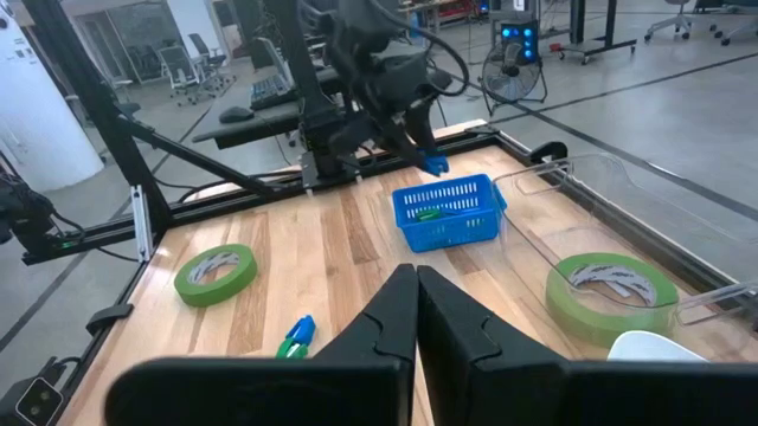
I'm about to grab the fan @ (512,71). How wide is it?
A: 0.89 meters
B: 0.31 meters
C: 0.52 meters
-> C: 0.52 meters
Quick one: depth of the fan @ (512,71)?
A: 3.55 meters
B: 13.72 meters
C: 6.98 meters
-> A: 3.55 meters
